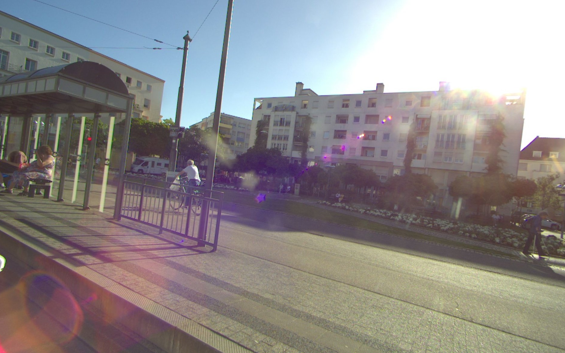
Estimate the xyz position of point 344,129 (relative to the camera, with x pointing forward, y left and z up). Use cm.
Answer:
(5525, -1145, 836)

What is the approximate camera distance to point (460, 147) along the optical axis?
44.7 m

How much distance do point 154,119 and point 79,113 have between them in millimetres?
56826

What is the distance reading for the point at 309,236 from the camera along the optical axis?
29.1ft

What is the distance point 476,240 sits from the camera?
40.8 feet

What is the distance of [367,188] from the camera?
54299mm

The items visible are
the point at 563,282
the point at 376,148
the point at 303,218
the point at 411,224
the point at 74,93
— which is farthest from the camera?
the point at 376,148

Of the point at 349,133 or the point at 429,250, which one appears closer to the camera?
the point at 429,250

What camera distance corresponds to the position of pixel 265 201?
60.7 ft

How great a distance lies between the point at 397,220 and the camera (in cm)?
1604

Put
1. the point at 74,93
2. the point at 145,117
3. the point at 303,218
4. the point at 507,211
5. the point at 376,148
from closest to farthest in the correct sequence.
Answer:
1. the point at 74,93
2. the point at 303,218
3. the point at 507,211
4. the point at 376,148
5. the point at 145,117

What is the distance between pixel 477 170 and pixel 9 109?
5051cm

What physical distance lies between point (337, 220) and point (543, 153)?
268 ft

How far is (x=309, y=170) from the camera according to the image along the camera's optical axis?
5046 cm

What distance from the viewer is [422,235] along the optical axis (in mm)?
12305

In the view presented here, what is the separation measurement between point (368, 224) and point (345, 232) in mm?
2861

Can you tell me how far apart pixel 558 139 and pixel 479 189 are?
66.3m

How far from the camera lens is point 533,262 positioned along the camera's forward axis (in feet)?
29.5

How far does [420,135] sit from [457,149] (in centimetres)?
658

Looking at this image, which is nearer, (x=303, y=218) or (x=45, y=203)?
(x=45, y=203)

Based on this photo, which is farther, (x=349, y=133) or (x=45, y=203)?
(x=349, y=133)

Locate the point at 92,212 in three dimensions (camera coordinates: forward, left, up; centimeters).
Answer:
(700, 447, -81)

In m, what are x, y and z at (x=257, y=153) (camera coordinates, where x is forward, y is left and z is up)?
(37.11, 3.16, 2.81)
